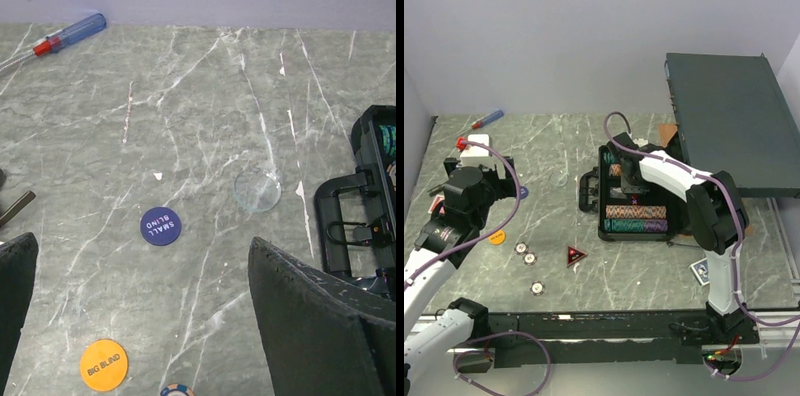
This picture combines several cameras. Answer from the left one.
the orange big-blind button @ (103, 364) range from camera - 348mm
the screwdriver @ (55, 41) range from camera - 507mm
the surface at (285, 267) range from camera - 110mm
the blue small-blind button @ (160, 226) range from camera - 418mm
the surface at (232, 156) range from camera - 471mm
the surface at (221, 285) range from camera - 399mm
